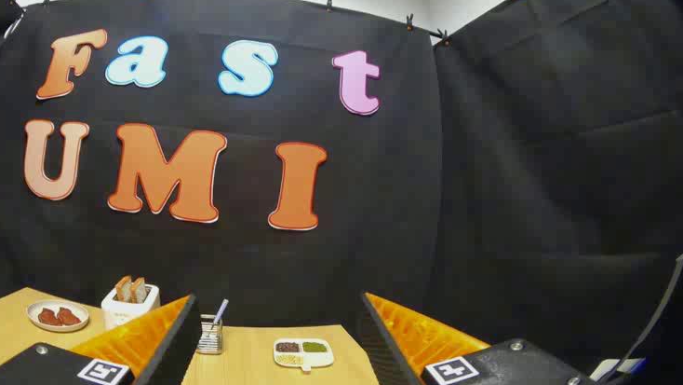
How far is the utensil @ (210, 336) from me, looking through this camera?
65.5 cm
Now determine: pixel (38, 102) or pixel (432, 8), which is farther from the camera?
pixel (432, 8)
Estimate depth: pixel (475, 140).
103.5 cm
Pixel (214, 15) from the utensil @ (210, 336), distance?
122.8 cm
Could you figure out which of pixel (228, 60) and pixel (122, 271) is farther away?
pixel (228, 60)
What's the spatial distance between pixel (432, 8) and pixel (505, 166)?
133.5 cm
Quick one: depth of pixel (214, 15)?
88.8 cm
